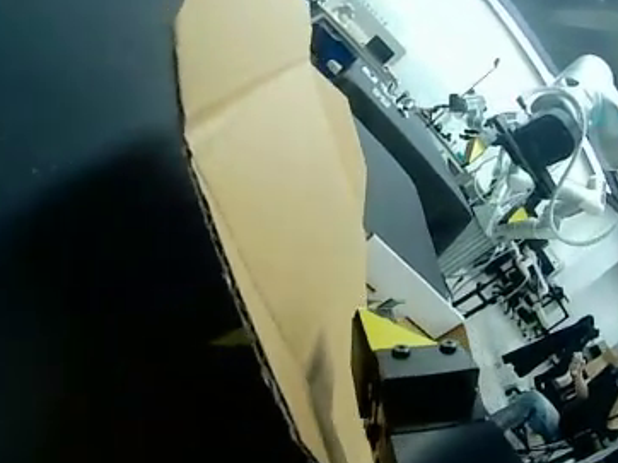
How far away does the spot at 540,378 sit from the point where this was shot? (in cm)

258

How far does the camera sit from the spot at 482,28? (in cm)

369

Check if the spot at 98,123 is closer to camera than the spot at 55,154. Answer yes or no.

no

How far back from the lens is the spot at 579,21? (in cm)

268

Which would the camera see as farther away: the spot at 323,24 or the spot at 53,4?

spot at 323,24

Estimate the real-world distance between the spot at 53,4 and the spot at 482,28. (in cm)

488

